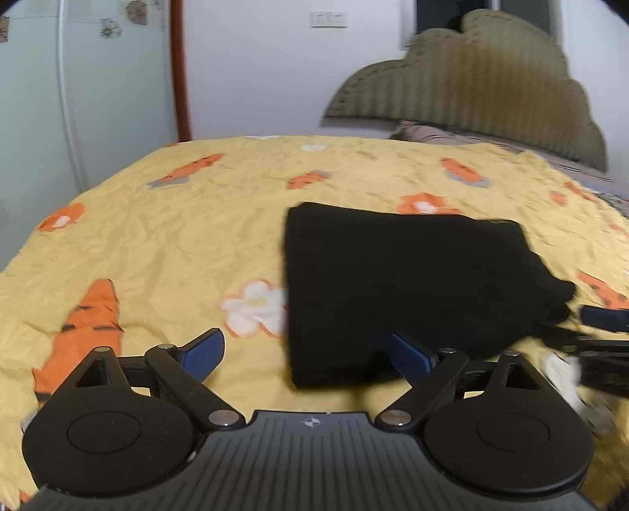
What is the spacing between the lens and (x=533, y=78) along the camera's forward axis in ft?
3.459

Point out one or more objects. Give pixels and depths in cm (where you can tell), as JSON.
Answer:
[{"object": "glass door", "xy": [98, 98]}, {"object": "yellow bedspread", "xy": [177, 235], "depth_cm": 32.7}, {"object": "pillow", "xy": [432, 131], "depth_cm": 110.0}, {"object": "padded olive headboard", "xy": [471, 86], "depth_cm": 116.5}, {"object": "black pants", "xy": [405, 283], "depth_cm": 22.6}, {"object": "switch plate", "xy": [328, 18], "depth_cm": 110.3}]

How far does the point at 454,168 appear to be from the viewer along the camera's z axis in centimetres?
57.7

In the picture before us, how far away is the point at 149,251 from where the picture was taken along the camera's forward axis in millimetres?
299

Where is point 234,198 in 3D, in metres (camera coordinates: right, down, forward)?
(-0.113, -0.096, 0.415)

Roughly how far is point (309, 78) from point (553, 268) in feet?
4.666

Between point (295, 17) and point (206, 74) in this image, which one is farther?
point (206, 74)

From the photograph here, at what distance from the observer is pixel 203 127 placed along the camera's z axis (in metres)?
1.446

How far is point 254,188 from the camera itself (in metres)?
0.444

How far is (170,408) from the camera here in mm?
60

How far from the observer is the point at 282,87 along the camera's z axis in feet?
4.316

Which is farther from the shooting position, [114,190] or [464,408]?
[114,190]

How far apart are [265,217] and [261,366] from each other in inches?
8.61

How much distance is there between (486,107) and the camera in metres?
1.217

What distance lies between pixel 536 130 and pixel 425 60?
0.796 m

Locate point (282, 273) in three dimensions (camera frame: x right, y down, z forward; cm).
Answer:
(-2.7, 0.8, 26.9)

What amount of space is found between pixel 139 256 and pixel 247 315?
166 millimetres

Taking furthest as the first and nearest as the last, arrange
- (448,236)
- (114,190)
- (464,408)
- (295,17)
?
(295,17) → (114,190) → (448,236) → (464,408)
